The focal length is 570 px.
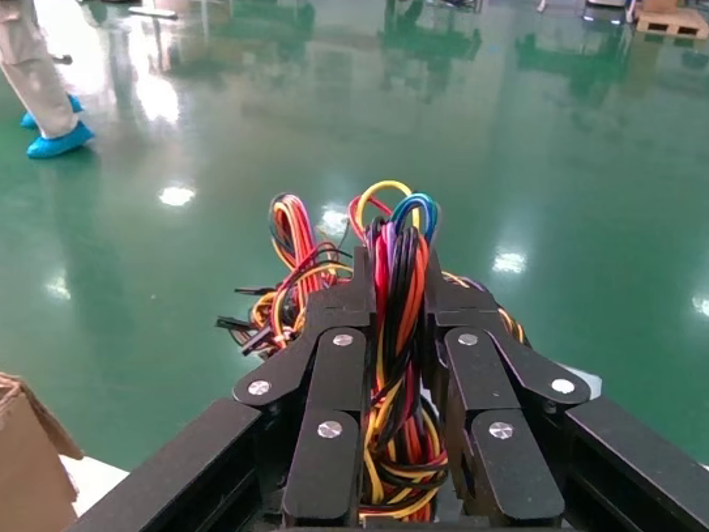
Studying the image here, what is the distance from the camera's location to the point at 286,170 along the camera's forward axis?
8.911 feet

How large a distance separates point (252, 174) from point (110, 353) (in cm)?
118.7

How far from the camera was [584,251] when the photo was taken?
2.308 metres

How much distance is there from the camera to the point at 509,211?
2545mm

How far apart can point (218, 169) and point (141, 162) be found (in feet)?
1.208

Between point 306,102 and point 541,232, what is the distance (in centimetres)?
172.9

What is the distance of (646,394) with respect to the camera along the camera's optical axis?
1.708 metres

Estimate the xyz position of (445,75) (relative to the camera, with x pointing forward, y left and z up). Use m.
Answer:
(3.982, -0.642, 1.344)

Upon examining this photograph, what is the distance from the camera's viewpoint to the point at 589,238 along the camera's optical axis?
2381mm

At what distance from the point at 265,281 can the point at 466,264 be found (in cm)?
78.8

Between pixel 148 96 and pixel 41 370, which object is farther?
pixel 148 96

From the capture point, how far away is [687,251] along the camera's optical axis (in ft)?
7.619

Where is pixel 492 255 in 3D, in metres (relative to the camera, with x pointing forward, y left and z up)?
(2.281, -0.554, 0.043)

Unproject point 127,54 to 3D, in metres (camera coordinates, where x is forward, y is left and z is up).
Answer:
(4.036, 1.623, 1.512)

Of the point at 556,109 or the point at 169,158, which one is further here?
the point at 556,109

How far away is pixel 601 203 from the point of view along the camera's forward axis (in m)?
2.627

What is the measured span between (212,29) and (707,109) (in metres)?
3.731

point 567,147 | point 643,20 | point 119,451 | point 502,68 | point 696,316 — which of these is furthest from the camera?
point 643,20

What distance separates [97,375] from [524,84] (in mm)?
3332

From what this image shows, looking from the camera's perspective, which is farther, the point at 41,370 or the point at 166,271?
the point at 166,271

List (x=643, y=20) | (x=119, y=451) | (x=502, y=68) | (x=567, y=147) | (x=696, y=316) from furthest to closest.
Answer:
(x=643, y=20), (x=502, y=68), (x=567, y=147), (x=696, y=316), (x=119, y=451)

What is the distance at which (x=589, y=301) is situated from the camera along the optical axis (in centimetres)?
205.9

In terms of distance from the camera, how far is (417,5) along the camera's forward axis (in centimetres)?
583.0
